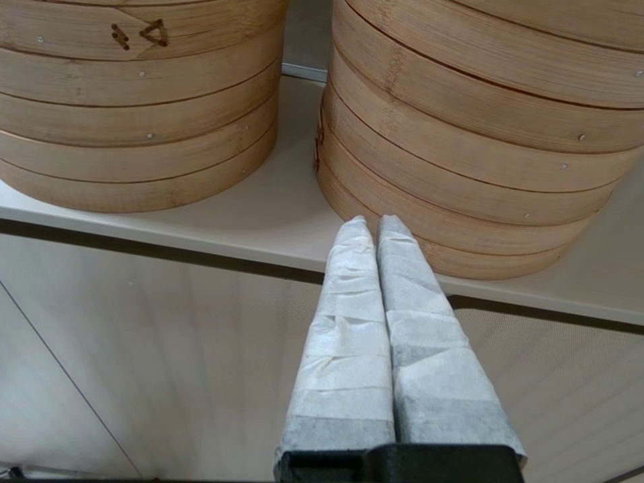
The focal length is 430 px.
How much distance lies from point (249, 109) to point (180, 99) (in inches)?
2.76

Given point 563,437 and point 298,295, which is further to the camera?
point 563,437

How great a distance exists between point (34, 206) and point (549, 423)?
651 millimetres

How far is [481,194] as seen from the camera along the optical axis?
295 millimetres

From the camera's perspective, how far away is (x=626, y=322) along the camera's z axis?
389 millimetres

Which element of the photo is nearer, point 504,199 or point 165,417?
point 504,199

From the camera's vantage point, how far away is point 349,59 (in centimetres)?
31.0

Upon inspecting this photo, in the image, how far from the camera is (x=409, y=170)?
0.306m

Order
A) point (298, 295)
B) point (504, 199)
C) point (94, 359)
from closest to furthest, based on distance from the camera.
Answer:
point (504, 199) → point (298, 295) → point (94, 359)

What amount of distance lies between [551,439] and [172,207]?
60.6cm

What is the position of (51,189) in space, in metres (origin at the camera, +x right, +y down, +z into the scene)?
(-0.227, -0.044, 0.368)

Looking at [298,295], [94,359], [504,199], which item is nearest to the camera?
[504,199]

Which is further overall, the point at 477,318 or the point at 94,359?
the point at 94,359

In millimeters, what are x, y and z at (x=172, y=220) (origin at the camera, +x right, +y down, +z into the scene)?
(-132, -19, 386)

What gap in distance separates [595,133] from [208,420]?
65.9 centimetres

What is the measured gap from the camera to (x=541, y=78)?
233 mm

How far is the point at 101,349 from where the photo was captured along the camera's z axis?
1.776 feet

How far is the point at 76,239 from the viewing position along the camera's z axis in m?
0.398

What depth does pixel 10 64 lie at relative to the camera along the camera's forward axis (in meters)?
0.279

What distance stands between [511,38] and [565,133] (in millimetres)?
75

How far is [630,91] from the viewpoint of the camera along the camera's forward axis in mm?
243

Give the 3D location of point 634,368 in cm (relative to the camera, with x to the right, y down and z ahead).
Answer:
(33.4, 13.6, 44.4)

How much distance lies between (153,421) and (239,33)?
0.646 m
